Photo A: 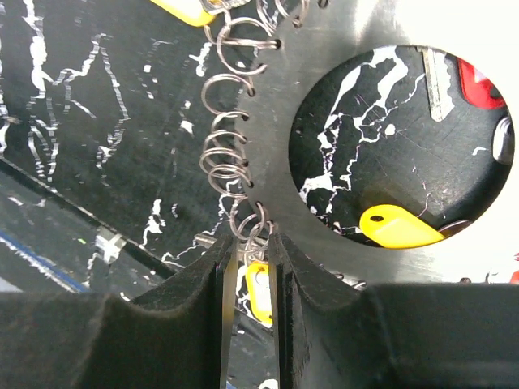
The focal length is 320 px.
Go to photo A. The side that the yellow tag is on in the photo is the right.
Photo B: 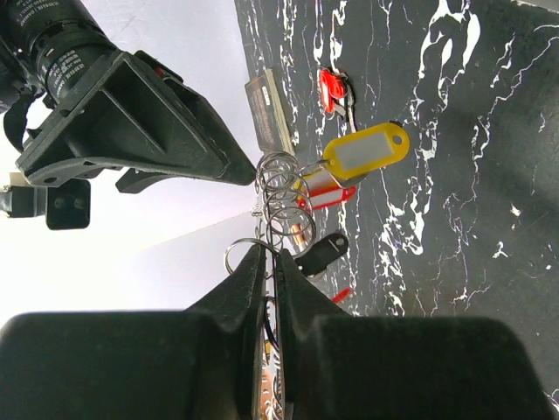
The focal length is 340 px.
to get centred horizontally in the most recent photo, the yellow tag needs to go left.
